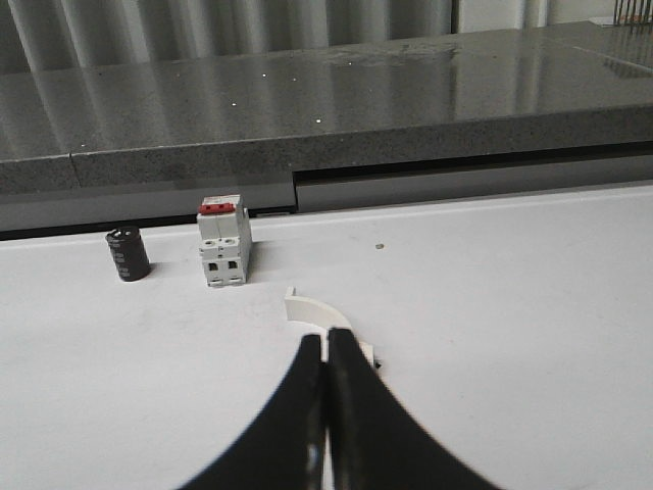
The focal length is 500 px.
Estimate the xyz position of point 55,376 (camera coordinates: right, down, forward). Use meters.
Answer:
(-0.200, 0.107, 0.378)

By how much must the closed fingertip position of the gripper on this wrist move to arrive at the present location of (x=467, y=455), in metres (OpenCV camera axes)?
(0.080, 0.096, 0.175)

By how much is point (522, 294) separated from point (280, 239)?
0.800ft

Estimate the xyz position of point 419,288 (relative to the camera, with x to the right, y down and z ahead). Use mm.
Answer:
(84, 48, 437)

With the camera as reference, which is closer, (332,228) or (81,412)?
(81,412)

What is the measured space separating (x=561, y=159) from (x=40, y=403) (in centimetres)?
55.1

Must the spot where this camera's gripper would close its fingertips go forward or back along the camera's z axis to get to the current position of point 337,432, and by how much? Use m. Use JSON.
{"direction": "back", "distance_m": 0.026}

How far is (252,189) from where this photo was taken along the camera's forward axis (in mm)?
562

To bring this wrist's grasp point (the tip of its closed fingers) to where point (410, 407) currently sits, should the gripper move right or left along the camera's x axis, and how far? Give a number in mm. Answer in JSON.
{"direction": "right", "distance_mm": 53}

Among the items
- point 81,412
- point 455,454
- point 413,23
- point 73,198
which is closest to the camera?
point 455,454

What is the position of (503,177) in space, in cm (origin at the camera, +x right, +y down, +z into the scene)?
(20.5, -6.4, 57.2)

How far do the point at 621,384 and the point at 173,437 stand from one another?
0.29m

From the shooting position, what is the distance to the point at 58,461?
0.31m

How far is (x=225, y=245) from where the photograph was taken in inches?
17.57

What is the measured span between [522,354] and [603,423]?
2.63 inches

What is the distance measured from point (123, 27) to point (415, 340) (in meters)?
1.00

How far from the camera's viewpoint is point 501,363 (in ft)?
1.15

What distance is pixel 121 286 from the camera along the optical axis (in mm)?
478

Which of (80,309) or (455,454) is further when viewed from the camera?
(80,309)

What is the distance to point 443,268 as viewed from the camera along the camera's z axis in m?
0.46

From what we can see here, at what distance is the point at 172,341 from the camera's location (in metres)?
0.40

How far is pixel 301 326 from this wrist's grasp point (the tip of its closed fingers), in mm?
294

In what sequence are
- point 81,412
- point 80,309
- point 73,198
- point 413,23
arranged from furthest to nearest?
point 413,23 > point 73,198 > point 80,309 > point 81,412

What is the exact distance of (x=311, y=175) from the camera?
56.8cm

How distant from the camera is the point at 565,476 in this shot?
0.903 ft

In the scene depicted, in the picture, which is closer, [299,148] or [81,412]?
[81,412]

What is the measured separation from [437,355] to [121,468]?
0.22 metres
